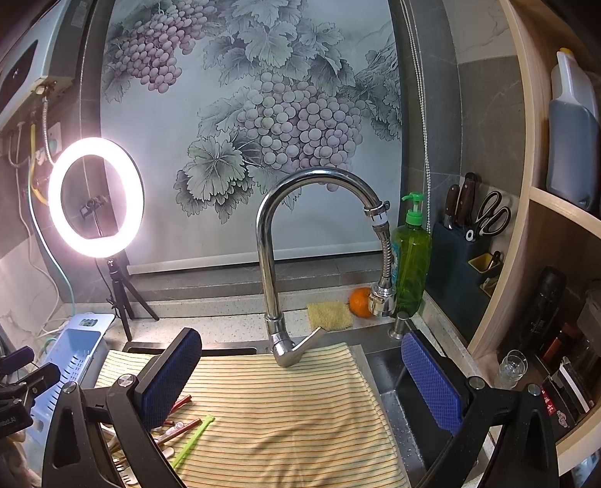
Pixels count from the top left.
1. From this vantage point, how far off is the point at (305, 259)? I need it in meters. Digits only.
0.600
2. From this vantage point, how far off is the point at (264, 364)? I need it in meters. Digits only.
0.374
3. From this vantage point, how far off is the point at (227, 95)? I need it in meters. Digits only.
0.421
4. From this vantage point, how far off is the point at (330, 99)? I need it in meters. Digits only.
0.449
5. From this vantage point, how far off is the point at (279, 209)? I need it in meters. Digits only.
0.537
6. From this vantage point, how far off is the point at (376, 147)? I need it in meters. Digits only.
0.501
